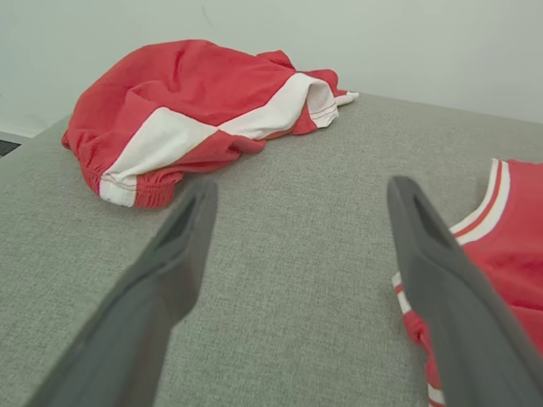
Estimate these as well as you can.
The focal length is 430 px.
Of the two, the spot at pixel (24, 41) and the spot at pixel (80, 221), the one nearest the camera is the spot at pixel (80, 221).
Looking through the camera, the spot at pixel (120, 170) is about 26.9 centimetres away.
The camera is separated from the spot at pixel (455, 377) by 6.5 centimetres.
Relative to the camera, the spot at pixel (456, 120) sits at a depth of 42.9 centimetres.
The spot at pixel (241, 273) sits 25.1 centimetres from the camera.
